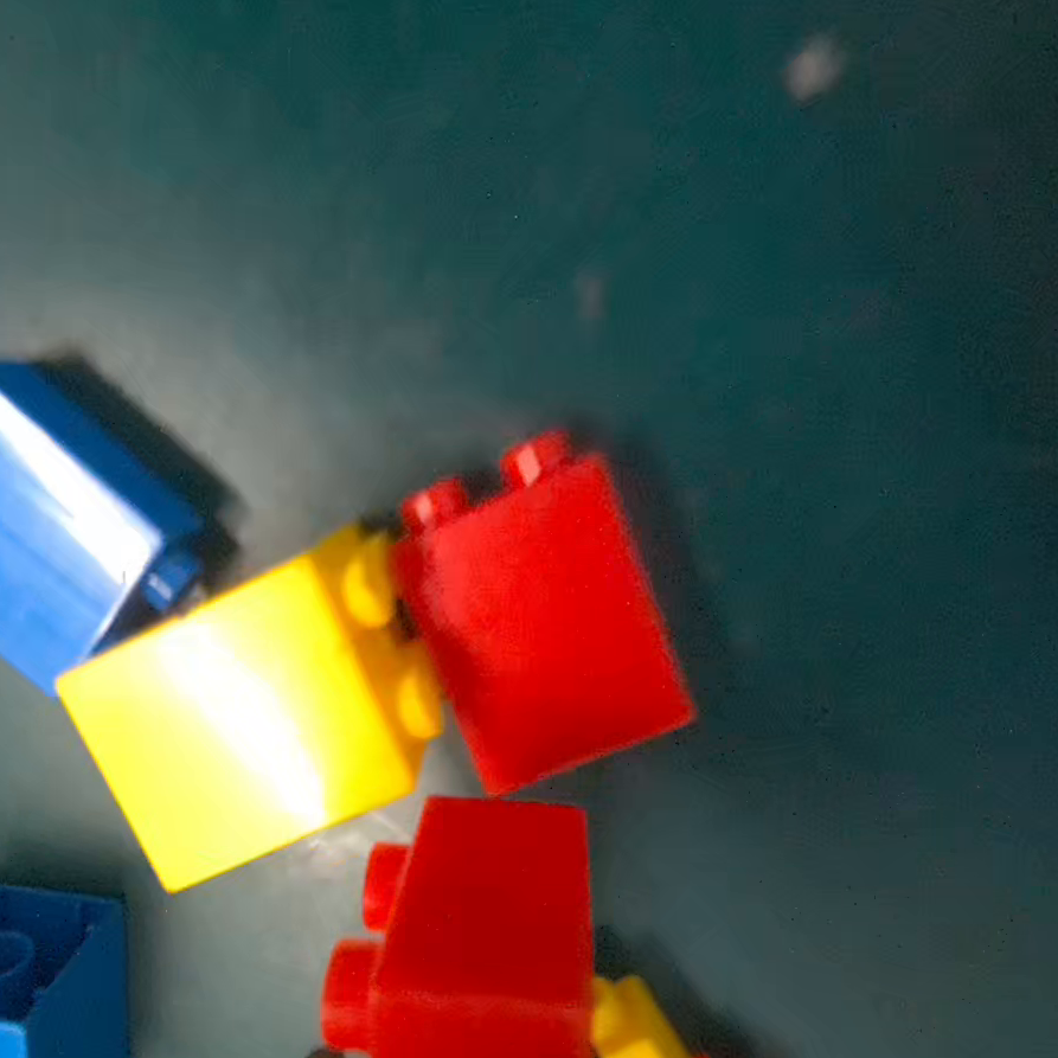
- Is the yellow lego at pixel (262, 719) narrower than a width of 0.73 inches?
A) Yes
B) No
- B)
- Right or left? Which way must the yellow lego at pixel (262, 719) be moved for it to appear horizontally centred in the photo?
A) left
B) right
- B)
